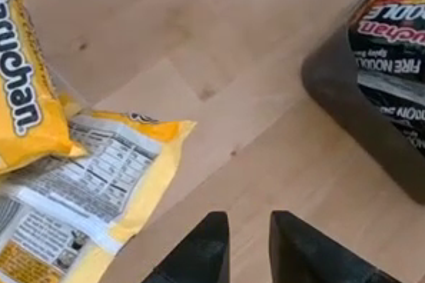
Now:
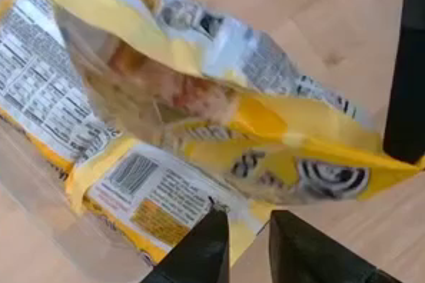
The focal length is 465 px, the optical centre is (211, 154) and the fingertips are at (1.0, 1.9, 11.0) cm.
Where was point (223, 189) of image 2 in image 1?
[86, 220]
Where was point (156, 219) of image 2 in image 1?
[16, 260]
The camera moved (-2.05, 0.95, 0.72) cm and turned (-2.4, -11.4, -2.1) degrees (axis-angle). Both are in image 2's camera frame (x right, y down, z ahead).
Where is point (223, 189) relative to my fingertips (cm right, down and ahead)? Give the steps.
In image 1: (86, 220)
Lens distortion: small
Corrected for the turn = (86, 220) rotated by (2.4, 11.4, 2.1) degrees = (180, 196)
Disparity in x = 180 − 223 = -43 px
Pixels from centre = 180 − 211 = -31 px
Depth = (focal length × move right − pixels from centre × move ahead) ÷ disparity = (465 × (-2.05) − (-31) × 0.72) ÷ (-43) = (-953.25 − (-22.32)) ÷ (-43) = -930.93 ÷ (-43) = 21.6 cm
Right of the camera = (x − centre x) × depth ÷ focal length = (223 − 211) × 21.6 ÷ 465 = 0.6 cm
Down from the camera = (y − centre y) × depth ÷ focal length = (189 − 154) × 21.6 ÷ 465 = 1.6 cm
From the fingertips = (right, down, depth) − fingertips = (0.6, 1.6, 21.6) − (1.0, 1.9, 11.0) = (-0.4, -0.3, 10.6) cm
Between the fingers? no
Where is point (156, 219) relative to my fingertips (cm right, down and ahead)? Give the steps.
In image 1: (16, 260)
Lens distortion: small
Corrected for the turn = (16, 260) rotated by (2.4, 11.4, 2.1) degrees = (116, 229)
Disparity in x = 116 − 156 = -40 px
Pixels from centre = 116 − 211 = -95 px
Depth = (focal length × move right − pixels from centre × move ahead) ÷ disparity = (465 × (-2.05) − (-95) × 0.72) ÷ (-40) = (-953.25 − (-68.4)) ÷ (-40) = -884.85 ÷ (-40) = 22.1 cm
Right of the camera = (x − centre x) × depth ÷ focal length = (156 − 211) × 22.1 ÷ 465 = -2.6 cm
Down from the camera = (y − centre y) × depth ÷ focal length = (219 − 154) × 22.1 ÷ 465 = 3.1 cm
From the fingertips = (right, down, depth) − fingertips = (-2.6, 3.1, 22.1) − (1.0, 1.9, 11.0) = (-3.6, 1.2, 11.1) cm
Between the fingers? no
